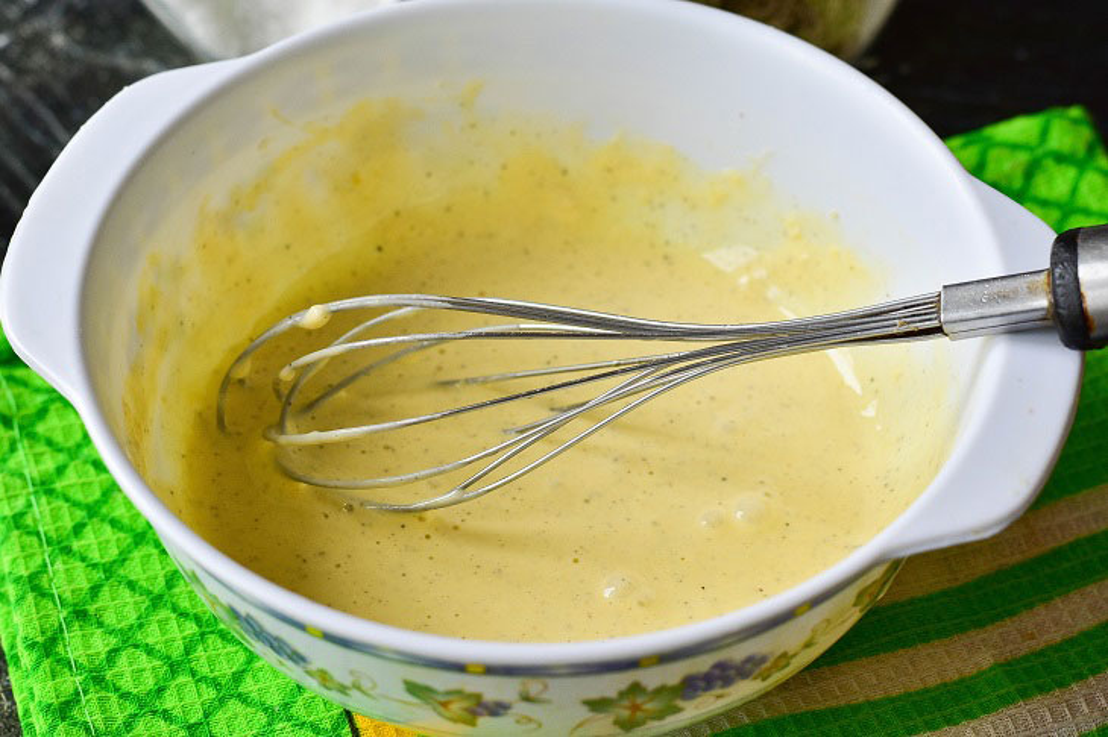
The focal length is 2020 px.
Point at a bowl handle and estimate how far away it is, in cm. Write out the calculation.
Location: (1016, 419)
Edge pixels: (967, 540), (1046, 225)
Apparent span = sqrt((1046 - 967)^2 + (540 - 225)^2) = 325 px
Actual span ≈ 6.4 cm
Distance from the camera = focal length * actual span / apparent span = 2020 * 6.4 / 325 = 39.8 cm
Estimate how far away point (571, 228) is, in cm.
55.8
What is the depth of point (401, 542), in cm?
47.7
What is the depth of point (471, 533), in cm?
47.9
